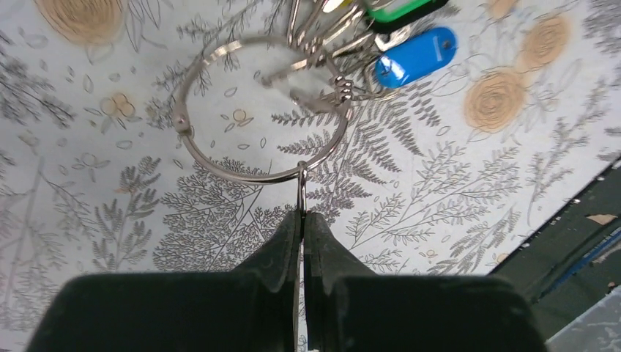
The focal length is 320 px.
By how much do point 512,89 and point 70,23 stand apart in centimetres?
25.1

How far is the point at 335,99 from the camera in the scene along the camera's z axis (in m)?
0.187

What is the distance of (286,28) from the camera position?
6.59 inches

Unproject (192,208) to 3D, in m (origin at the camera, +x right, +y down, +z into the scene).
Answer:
(-0.079, 0.019, 0.209)

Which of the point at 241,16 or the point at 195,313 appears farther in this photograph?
the point at 241,16

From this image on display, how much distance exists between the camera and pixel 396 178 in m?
0.216

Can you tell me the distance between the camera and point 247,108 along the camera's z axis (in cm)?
18.4

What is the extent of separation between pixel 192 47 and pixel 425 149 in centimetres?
15.4

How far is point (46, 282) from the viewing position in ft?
0.731

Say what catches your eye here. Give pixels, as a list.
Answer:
- keyring (263,110)

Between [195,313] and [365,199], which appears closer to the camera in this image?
[195,313]

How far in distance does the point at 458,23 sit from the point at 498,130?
0.077 meters

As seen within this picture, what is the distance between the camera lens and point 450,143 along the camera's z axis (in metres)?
0.208

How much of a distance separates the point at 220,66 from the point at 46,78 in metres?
0.091

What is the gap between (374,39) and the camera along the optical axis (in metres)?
0.174

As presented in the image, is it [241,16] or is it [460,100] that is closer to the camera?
[241,16]

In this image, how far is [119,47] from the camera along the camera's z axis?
0.162 meters

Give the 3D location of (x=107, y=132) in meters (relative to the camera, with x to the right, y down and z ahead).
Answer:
(-0.119, -0.027, 0.181)
